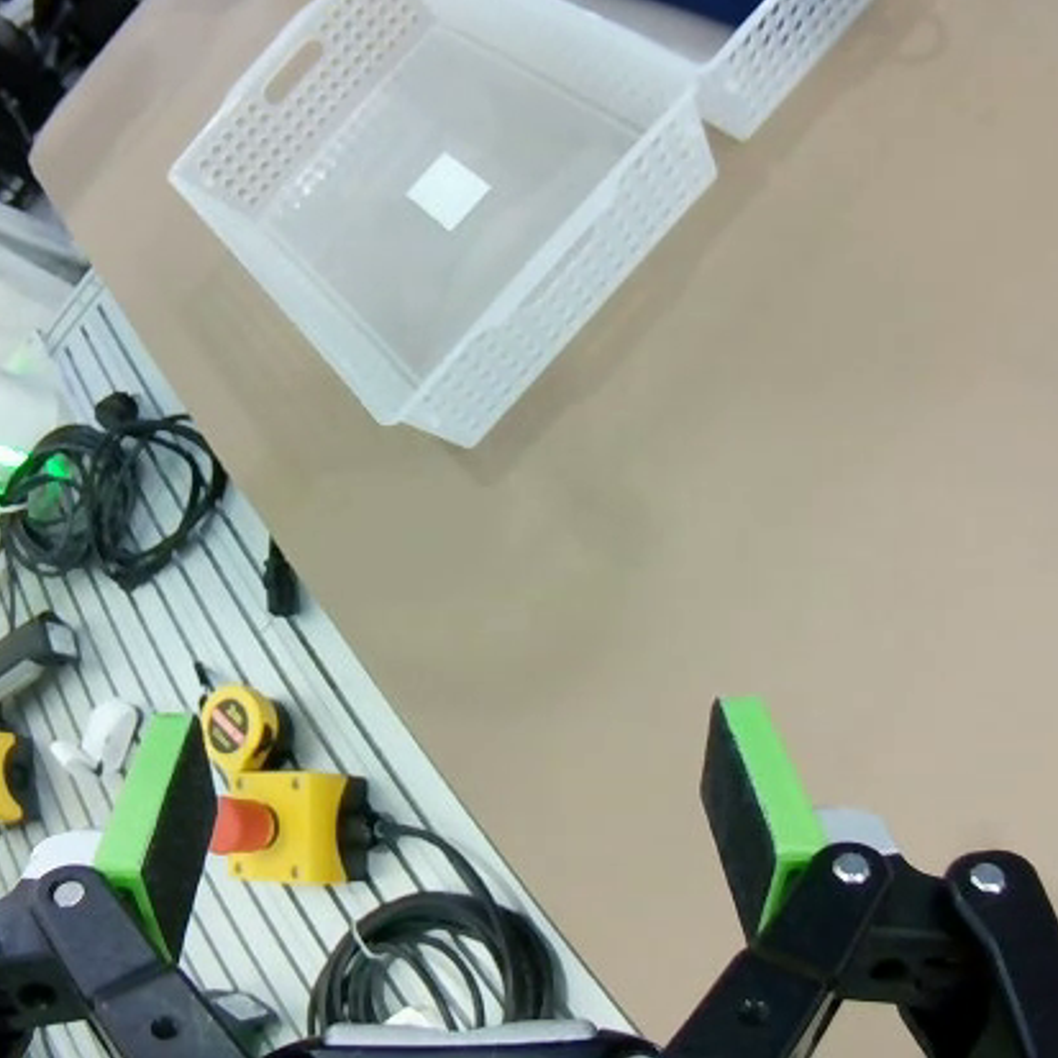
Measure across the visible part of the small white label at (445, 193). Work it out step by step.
True size ≈ 3.7 cm
Endpoints: (428, 214), (468, 167)
Size in the image = √((468 - 428)² + (214 - 167)²) = 62 px
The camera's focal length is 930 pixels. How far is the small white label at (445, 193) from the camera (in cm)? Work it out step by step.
Distance = focal length · true size / size in the image = 930 · 3.7 / 62 = 55.5 cm
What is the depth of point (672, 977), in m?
0.344
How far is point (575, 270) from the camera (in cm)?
42.3
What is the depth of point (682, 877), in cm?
35.7
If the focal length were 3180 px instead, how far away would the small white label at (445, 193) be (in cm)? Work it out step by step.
Distance = focal length · true size / size in the image = 3180 · 3.7 / 62 = 189.8 cm
